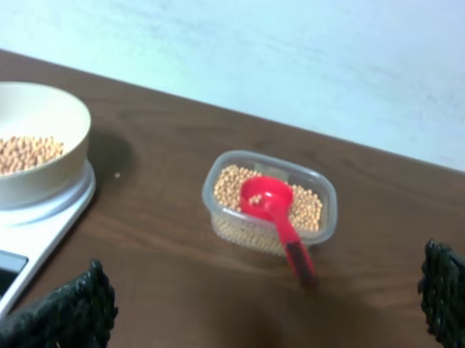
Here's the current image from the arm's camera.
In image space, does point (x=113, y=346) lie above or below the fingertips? below
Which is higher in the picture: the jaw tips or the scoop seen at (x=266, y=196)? the scoop seen at (x=266, y=196)
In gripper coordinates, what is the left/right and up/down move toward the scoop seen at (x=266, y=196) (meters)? 0.011 m to the right and 0.123 m down
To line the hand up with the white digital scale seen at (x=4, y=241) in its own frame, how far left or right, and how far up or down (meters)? 0.254 m to the left and 0.121 m down
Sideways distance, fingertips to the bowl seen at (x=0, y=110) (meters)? 0.310 m to the left
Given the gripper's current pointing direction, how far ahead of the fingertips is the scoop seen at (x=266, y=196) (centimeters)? 27.9 cm
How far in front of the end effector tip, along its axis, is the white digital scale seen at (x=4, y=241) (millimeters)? 181 mm
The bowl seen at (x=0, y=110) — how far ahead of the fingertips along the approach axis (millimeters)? 297 mm
